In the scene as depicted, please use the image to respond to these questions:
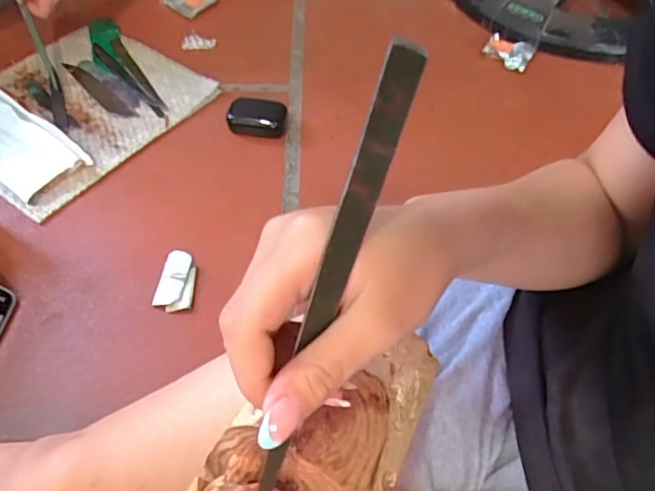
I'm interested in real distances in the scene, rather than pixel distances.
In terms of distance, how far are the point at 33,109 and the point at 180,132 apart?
0.206 metres

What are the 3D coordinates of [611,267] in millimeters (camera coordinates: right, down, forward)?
(192, 15, 348)

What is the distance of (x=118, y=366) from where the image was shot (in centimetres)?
51.5

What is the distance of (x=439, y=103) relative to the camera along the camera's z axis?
0.771 m

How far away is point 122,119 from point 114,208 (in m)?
0.162

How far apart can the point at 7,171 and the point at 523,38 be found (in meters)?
0.772

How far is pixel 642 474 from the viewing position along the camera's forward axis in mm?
259

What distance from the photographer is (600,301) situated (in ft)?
1.107

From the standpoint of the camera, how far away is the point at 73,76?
782 mm

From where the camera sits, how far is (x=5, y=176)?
25.78 inches

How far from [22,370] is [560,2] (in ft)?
3.019

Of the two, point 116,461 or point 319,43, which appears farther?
point 319,43

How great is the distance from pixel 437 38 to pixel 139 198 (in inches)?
22.09

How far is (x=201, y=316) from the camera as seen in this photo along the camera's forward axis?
0.551 metres

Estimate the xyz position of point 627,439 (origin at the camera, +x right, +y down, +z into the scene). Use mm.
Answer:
(156, 101, 265)

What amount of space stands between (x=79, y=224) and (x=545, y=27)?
2.459 ft

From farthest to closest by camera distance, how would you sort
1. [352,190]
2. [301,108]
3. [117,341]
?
[301,108] → [117,341] → [352,190]

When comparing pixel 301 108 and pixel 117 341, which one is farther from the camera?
pixel 301 108

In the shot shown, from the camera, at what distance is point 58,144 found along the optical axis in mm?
667

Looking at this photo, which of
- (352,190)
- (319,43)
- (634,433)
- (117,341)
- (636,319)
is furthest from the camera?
(319,43)

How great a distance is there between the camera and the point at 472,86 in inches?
31.37

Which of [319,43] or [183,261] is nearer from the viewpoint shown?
[183,261]

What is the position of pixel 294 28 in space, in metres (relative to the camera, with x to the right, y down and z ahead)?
(-0.054, -0.356, 0.873)
